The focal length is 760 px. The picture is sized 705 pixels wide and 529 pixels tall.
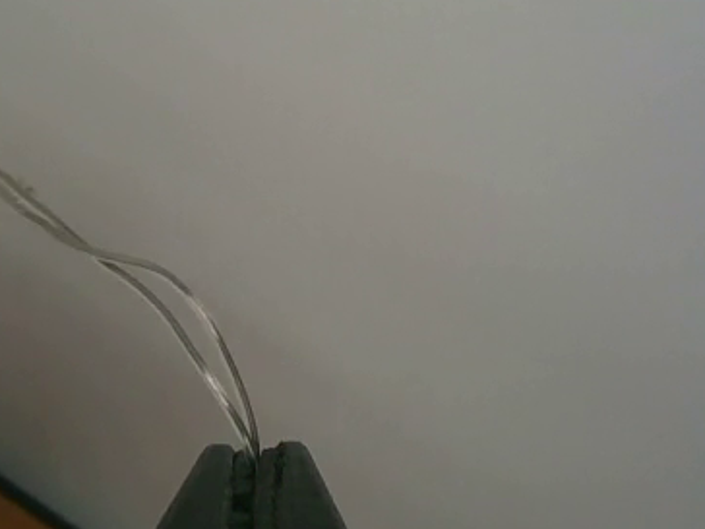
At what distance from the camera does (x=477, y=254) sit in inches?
18.68

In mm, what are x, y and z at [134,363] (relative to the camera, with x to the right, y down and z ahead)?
(-164, 74, 559)

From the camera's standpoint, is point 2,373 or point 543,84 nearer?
point 543,84

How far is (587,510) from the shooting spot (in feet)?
1.692

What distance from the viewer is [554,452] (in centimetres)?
50.7

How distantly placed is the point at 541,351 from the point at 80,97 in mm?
344

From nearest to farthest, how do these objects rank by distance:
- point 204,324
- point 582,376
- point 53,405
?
point 582,376, point 204,324, point 53,405

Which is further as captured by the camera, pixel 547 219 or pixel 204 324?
pixel 204 324

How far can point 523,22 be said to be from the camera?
16.67 inches

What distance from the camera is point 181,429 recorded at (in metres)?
0.569

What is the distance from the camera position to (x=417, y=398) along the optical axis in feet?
1.692

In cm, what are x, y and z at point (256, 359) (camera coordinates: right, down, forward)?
(-6.8, 6.6, 53.4)

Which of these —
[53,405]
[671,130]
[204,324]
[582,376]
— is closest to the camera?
[671,130]

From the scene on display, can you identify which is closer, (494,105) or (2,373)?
(494,105)

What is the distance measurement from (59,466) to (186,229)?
252 millimetres

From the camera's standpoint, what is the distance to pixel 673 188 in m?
0.438

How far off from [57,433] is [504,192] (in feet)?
1.314

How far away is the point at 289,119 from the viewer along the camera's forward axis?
47.0cm

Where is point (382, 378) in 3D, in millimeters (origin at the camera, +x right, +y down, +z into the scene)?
(18, 75, 517)

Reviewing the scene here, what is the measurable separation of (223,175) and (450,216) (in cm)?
14.8

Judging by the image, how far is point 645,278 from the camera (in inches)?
18.03

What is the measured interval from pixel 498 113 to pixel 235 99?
161 mm

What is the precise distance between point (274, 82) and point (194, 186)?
91 millimetres
